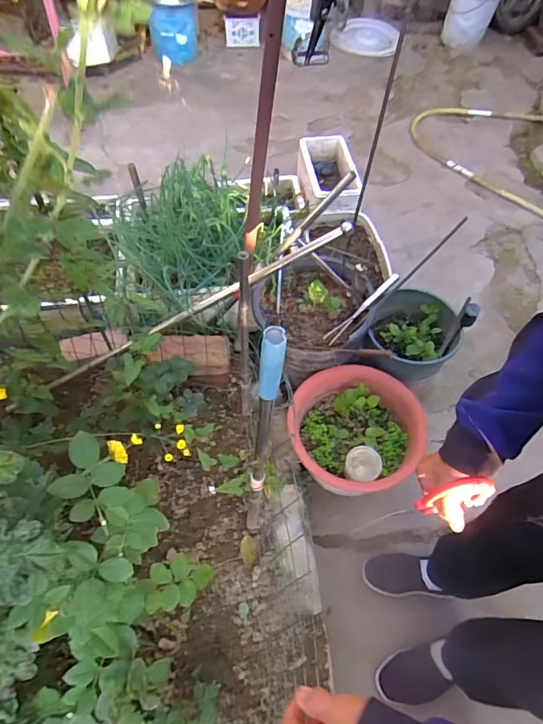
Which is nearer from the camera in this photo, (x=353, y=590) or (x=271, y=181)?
(x=353, y=590)

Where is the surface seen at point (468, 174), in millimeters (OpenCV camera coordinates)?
(1075, -1023, 2409)

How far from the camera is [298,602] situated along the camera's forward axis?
40.82 inches

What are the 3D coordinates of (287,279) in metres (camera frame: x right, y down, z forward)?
(0.049, -0.255, 1.365)

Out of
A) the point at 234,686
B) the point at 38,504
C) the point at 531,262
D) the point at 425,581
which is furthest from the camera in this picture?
the point at 531,262

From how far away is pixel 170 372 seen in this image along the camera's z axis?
1.120 m

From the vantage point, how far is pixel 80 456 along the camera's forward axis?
623 millimetres

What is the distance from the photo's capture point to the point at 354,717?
1.164ft

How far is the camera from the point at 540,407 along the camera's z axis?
1.582 ft

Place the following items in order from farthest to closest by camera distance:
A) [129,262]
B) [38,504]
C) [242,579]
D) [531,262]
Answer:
[531,262] > [129,262] > [242,579] > [38,504]

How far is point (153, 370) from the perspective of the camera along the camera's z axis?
3.641 ft

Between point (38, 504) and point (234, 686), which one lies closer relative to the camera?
point (38, 504)

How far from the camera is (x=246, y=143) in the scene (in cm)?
251.8

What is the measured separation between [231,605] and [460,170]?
7.934 feet

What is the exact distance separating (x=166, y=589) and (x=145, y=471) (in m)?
0.453

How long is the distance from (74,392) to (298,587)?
0.864 meters

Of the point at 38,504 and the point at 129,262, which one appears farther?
the point at 129,262

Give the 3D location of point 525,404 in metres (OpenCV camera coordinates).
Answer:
(0.277, 0.046, 0.482)

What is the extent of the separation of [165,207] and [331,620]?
4.611 ft

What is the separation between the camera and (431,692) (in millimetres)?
1032

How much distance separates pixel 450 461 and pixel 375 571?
0.809 meters

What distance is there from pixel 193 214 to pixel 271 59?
692mm

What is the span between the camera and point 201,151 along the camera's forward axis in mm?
2668
